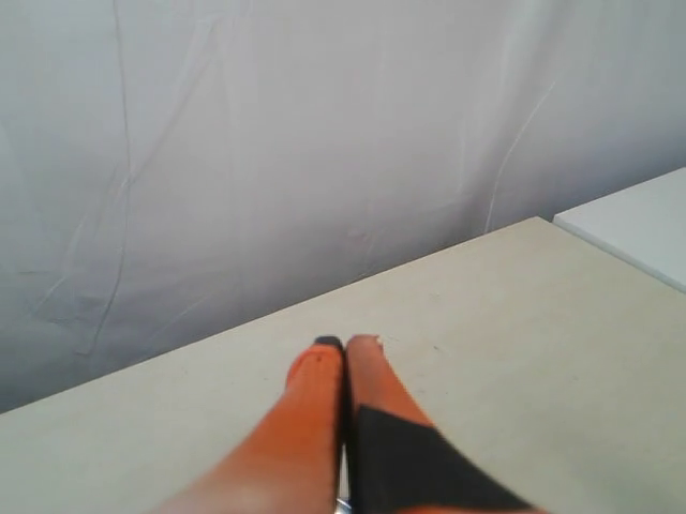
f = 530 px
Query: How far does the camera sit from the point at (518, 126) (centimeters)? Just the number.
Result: 107.0
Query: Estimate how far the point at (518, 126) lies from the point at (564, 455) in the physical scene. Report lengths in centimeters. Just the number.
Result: 66.4
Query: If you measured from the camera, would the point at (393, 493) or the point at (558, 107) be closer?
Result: point at (393, 493)
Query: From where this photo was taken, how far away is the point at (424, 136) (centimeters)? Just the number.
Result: 95.2
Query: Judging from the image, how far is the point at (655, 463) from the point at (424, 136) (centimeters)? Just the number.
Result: 59.4
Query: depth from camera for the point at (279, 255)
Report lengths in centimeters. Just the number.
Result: 92.1
